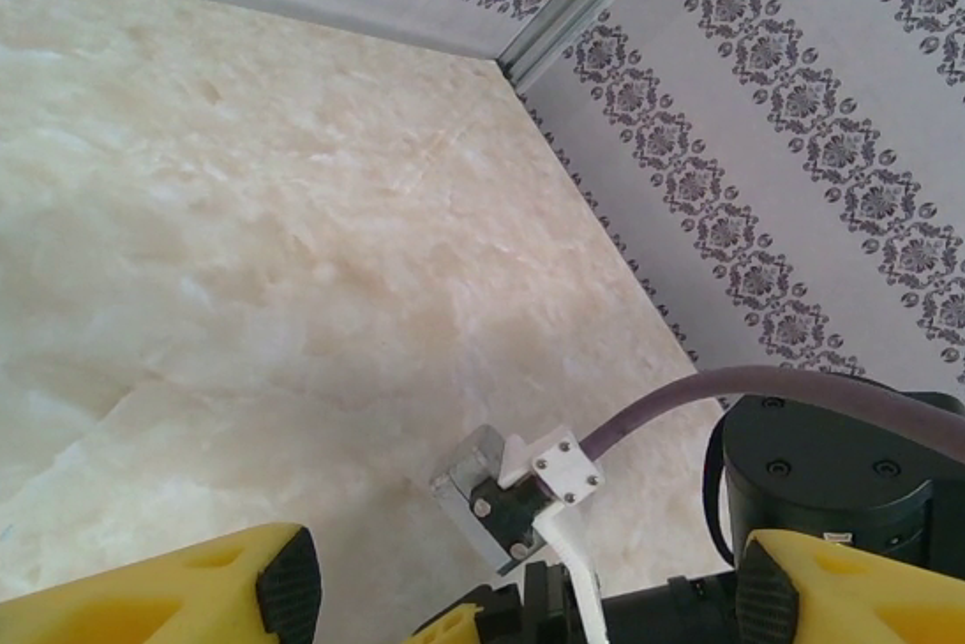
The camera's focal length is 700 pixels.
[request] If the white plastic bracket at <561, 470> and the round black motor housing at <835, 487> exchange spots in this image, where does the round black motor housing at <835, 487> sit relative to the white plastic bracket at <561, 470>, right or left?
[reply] left
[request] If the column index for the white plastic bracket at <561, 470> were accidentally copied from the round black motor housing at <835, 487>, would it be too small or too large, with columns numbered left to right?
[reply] too large
